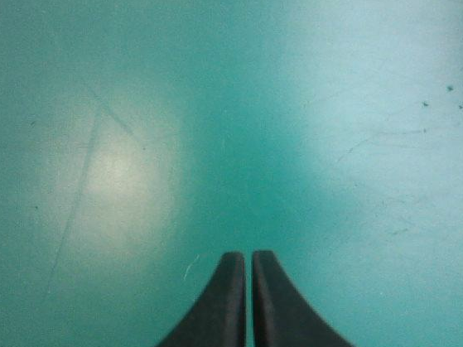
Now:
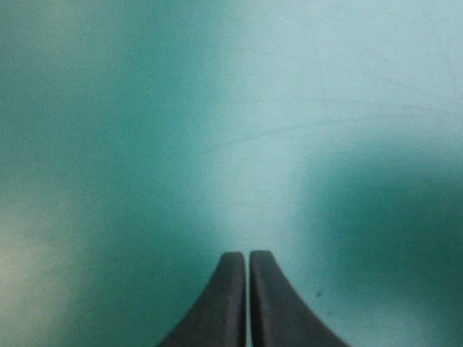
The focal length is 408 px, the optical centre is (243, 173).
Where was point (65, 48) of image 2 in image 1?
out of view
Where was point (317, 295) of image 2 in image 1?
[444, 91]
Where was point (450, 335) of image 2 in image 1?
out of view
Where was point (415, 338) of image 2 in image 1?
out of view
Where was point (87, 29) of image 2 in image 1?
out of view
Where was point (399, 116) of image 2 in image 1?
out of view
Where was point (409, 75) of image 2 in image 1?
out of view
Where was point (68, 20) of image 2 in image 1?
out of view
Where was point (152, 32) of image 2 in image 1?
out of view
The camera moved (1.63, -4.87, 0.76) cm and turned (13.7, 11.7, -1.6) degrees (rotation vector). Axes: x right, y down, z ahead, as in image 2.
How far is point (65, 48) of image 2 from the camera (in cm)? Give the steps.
Same point in image 1: out of view, so can't triangulate
Depth by eye ≈ 21.8 cm
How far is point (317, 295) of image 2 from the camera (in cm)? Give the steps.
Same point in image 1: (444, 91)
Lens distortion: small
With the camera's turn undone = (444, 91) rotated by (-13.7, -11.7, 1.6) degrees = (347, 196)
Parallax in y = 196 − 295 = -99 px
Pixels from centre = 196 − 173 = 23 px
Depth = (focal length × move down − pixels from centre × move ahead) / parallax = (408 × (-4.87) − 23 × 0.76) / (-99) = (-1986.96 − 17.48) / (-99) = -2004.44 / (-99) = 20.2 cm
